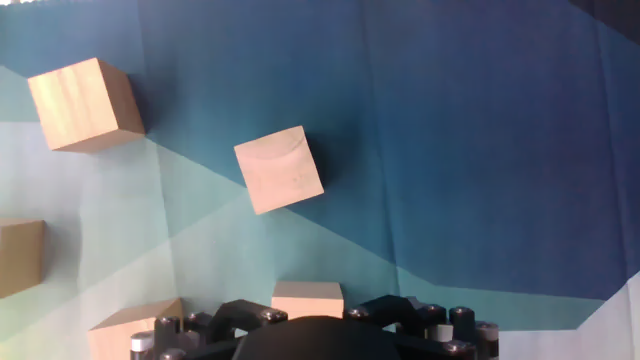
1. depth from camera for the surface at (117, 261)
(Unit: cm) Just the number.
42.3
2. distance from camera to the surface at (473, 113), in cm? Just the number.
43.0
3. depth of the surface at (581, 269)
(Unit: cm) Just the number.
43.2
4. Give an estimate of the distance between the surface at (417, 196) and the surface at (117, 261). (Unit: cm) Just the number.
28.8
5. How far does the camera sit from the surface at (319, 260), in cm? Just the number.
42.7
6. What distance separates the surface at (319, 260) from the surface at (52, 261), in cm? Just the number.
24.8
